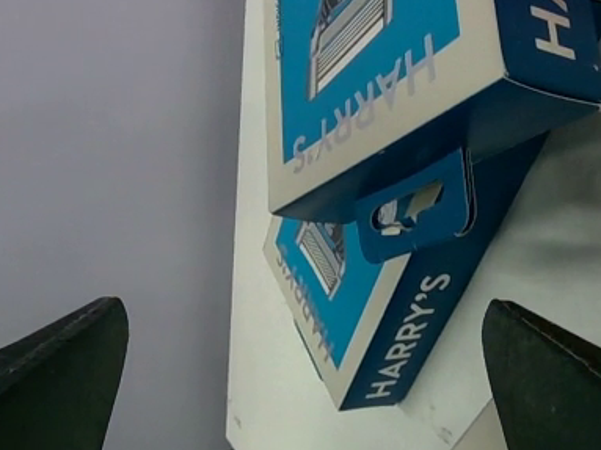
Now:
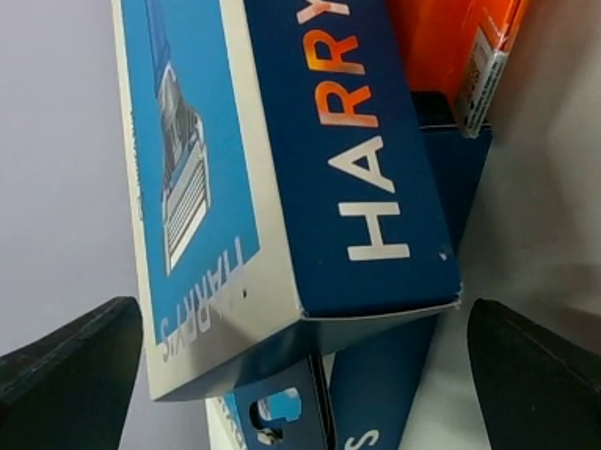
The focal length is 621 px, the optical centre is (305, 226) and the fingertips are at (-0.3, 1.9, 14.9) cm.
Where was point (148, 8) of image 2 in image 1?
out of view
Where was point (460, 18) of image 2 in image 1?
out of view
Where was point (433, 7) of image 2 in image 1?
out of view
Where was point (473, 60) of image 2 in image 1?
out of view
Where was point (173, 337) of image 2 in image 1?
[312, 148]
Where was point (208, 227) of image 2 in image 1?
[384, 39]
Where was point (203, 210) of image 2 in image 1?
[378, 27]
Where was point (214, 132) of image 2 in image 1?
out of view
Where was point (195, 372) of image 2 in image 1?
[341, 168]
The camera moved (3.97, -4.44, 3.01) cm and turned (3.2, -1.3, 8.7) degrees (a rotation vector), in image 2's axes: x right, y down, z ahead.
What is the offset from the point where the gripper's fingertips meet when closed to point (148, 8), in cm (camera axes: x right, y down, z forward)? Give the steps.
In image 1: out of view, so can't triangulate
Depth by eye ≈ 18.7 cm
Right of the camera = (x - centre x) · depth / focal length = (148 - 305) · 18.7 / 621 = -4.7 cm
Down from the camera = (y - centre y) · depth / focal length = (8 - 226) · 18.7 / 621 = -6.6 cm
From the fingertips = (right, down, depth) - fingertips = (-4.7, -6.6, 18.7) - (-0.3, 1.9, 14.9) = (-4.4, -8.5, 3.8) cm
Would closing now pinch that exact spot? no
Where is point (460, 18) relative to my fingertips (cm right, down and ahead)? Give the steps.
In image 1: out of view, so can't triangulate
Depth by eye ≈ 13.5 cm
Right of the camera = (x - centre x) · depth / focal length = (460 - 305) · 13.5 / 621 = 3.4 cm
Down from the camera = (y - centre y) · depth / focal length = (18 - 226) · 13.5 / 621 = -4.5 cm
From the fingertips = (right, down, depth) - fingertips = (3.4, -4.5, 13.5) - (-0.3, 1.9, 14.9) = (3.7, -6.4, -1.4) cm
Would closing now pinch that exact spot? no
